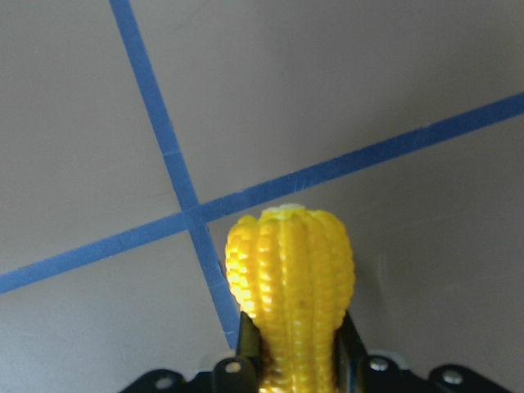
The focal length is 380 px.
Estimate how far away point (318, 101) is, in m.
0.18
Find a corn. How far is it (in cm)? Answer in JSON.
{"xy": [290, 274], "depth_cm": 13.9}
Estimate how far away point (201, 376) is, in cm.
11.8
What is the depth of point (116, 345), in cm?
19.7
